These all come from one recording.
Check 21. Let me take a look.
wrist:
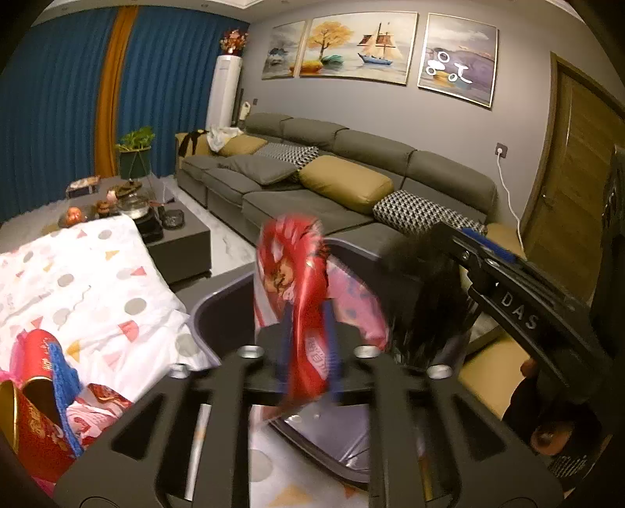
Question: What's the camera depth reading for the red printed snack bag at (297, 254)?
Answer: 129 mm.

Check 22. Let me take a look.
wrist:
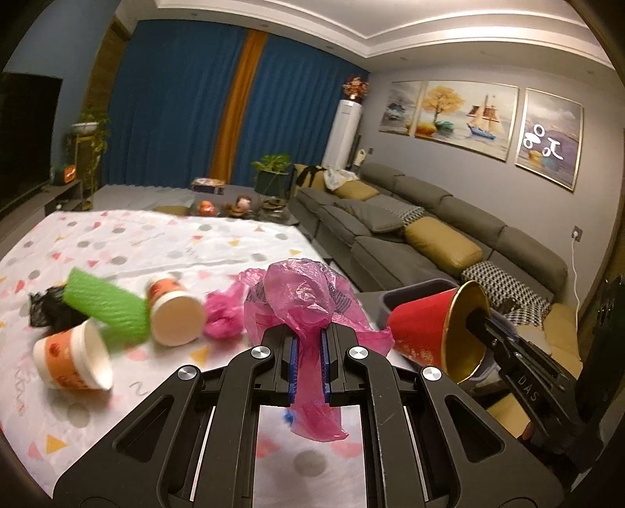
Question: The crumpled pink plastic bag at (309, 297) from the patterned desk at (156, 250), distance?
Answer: 418 mm.

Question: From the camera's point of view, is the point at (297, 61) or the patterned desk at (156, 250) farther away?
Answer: The point at (297, 61).

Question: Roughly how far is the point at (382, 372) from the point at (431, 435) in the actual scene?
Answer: 27 mm.

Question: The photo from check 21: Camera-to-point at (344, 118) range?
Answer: 1875 mm.

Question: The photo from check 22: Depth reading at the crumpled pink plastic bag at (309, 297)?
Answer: 99 mm.

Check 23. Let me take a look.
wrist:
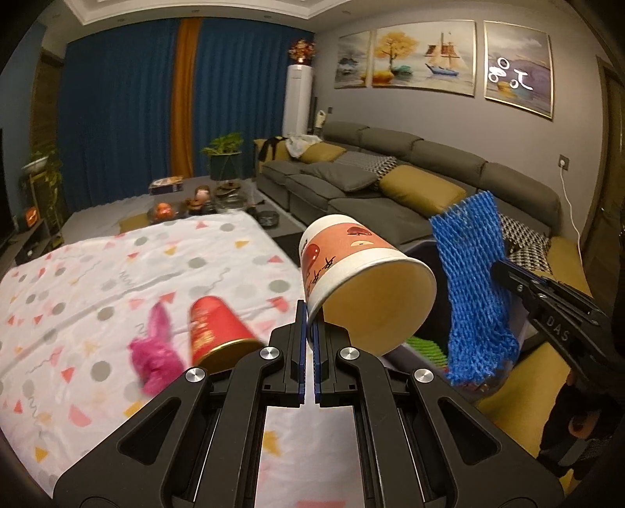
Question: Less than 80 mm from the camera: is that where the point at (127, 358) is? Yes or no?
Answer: No.

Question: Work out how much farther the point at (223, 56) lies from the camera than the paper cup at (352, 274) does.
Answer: 2072 mm.

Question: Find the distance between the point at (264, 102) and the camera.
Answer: 2829 mm.

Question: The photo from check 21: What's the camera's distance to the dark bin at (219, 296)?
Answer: 223 mm.

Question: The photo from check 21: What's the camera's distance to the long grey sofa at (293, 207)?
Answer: 1307 mm.

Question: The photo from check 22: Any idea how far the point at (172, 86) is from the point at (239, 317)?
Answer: 3290 mm.

